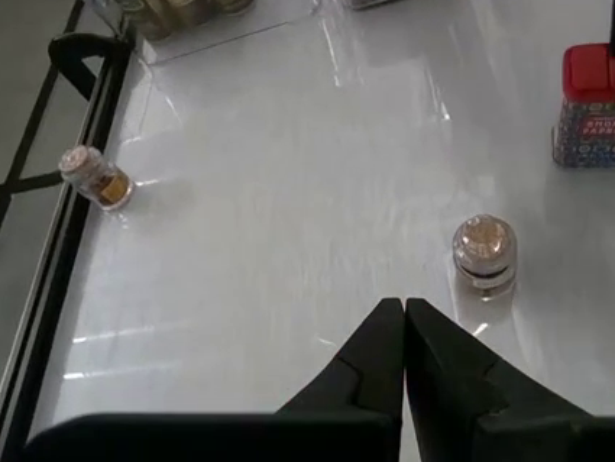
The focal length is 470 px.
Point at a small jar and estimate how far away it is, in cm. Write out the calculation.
Location: (97, 178)
Opposite edges: (81, 192), (108, 162)
Apparent span = √((108 − 81)² + (192 − 162)²) = 40 px
Physical span ≈ 3.8 cm
Depth = focal length × physical span ÷ apparent span = 470 × 3.8 ÷ 40 = 44.6 cm
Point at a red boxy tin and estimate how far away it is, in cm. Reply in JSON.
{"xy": [602, 135], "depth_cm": 32.3}
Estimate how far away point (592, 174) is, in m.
0.35
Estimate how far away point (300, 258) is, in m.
0.38
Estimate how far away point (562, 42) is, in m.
0.42
